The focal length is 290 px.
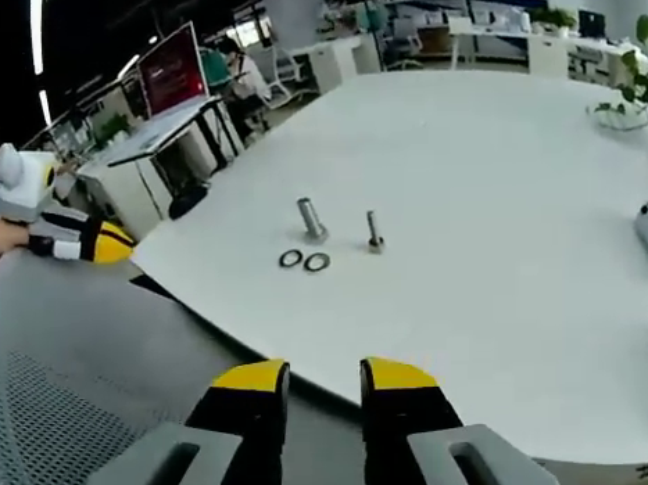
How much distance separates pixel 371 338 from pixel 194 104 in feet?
2.544

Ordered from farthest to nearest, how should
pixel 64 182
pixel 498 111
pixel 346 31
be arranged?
pixel 346 31 > pixel 64 182 > pixel 498 111

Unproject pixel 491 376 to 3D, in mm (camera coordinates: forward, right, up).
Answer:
(214, 152, -122)

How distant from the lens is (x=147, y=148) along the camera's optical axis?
0.589 meters

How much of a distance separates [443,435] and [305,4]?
626.0cm

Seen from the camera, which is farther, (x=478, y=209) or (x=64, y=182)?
(x=64, y=182)

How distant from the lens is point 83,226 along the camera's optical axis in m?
0.264

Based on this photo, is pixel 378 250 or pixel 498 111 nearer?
pixel 378 250

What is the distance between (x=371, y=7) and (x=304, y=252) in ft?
14.188

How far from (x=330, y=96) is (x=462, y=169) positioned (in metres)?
0.737

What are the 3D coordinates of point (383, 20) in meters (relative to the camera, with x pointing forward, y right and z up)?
(3.221, 0.885, 3.145)

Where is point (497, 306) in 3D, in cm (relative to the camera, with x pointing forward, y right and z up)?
(26.1, 17.9, -6.8)

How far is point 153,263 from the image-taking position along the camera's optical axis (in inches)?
19.85

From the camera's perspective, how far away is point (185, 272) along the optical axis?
454 mm

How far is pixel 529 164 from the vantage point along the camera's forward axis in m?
0.404

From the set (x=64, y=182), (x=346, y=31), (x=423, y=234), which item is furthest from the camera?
(x=346, y=31)

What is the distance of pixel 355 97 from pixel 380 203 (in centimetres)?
63.2

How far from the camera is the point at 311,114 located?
88.5 cm

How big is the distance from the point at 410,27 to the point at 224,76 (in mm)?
3768

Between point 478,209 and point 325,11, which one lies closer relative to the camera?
point 478,209

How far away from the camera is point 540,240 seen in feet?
0.969

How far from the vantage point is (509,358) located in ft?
0.716

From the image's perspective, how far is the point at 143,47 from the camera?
379.7 centimetres
